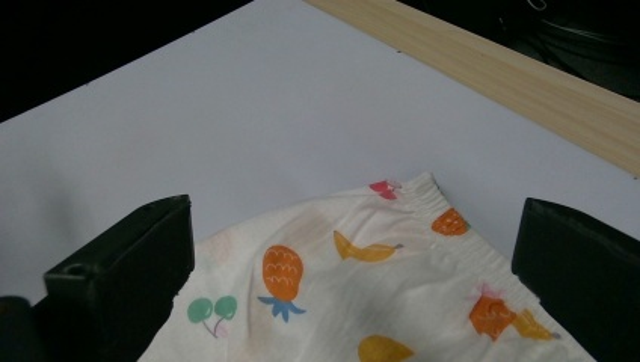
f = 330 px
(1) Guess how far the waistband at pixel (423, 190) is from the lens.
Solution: Roughly 19.7 cm from the viewpoint.
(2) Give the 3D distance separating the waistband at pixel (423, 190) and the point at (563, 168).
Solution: The distance is about 9.8 cm.
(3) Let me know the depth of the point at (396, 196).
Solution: Depth: 20.3 cm.
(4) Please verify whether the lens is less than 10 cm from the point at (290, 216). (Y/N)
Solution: N.
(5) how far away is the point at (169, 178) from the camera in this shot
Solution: I'd estimate 25.1 cm.
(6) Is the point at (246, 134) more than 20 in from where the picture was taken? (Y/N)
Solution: N.
